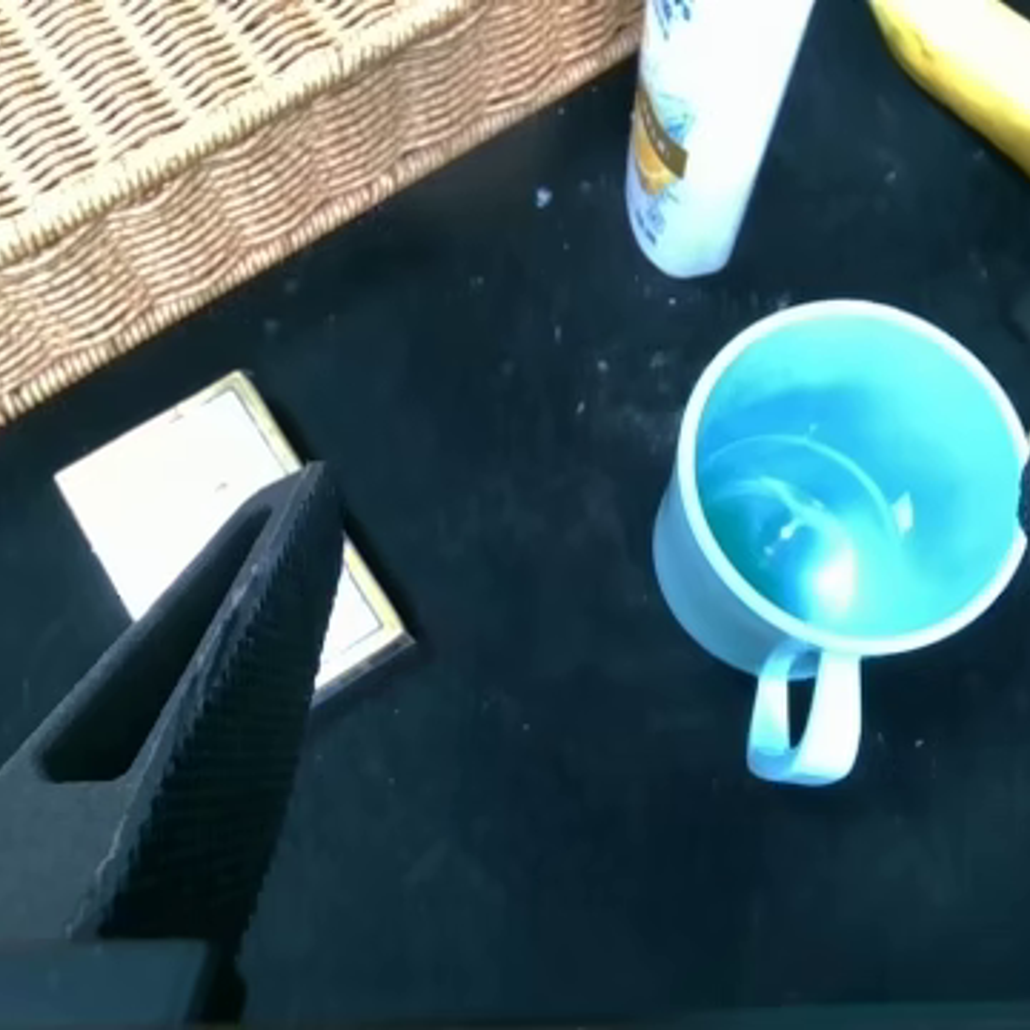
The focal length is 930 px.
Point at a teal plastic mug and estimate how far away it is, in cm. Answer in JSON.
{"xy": [836, 519], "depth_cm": 27.7}
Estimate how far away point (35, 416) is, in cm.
28.9
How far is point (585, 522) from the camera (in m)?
0.29
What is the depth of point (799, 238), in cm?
31.9
